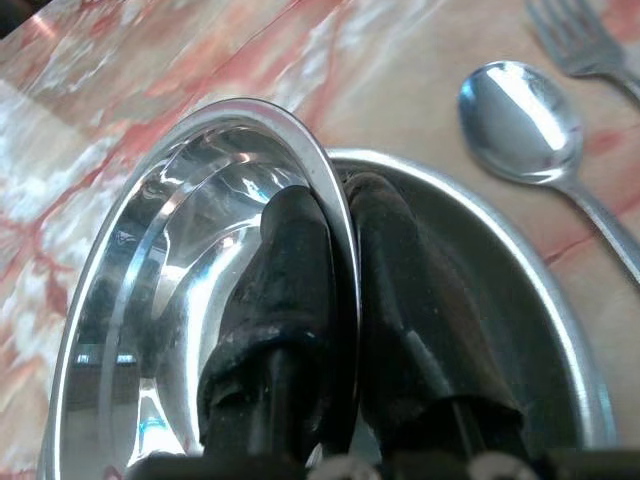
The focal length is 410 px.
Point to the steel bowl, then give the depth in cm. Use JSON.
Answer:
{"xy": [189, 270], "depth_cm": 16.5}

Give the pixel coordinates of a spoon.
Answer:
(520, 121)

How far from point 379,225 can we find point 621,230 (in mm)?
94

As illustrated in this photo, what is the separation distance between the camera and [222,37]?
0.333 meters

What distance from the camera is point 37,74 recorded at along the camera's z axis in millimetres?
518

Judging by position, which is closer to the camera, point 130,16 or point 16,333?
point 16,333

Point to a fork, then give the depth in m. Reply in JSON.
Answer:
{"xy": [585, 36], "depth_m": 0.164}

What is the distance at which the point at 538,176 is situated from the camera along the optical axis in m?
0.137

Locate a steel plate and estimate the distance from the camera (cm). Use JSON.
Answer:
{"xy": [520, 290], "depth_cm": 12.2}

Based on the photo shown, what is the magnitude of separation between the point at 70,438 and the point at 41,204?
0.262 m

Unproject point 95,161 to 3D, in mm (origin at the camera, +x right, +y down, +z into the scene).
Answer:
(-183, -60, 332)

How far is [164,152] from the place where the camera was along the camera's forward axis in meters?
0.150

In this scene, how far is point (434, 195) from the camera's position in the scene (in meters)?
0.146

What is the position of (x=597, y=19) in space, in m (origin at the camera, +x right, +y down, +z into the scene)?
(0.114, -0.089, 0.166)

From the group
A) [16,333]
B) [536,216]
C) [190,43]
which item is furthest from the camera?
[190,43]

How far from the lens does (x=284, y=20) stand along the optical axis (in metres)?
0.296

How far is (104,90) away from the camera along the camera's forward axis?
15.61 inches

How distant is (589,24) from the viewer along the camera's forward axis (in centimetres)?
16.7

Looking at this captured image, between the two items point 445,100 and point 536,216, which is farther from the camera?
point 445,100

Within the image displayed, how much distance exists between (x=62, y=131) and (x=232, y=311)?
0.422 m

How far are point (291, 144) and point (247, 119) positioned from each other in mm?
29
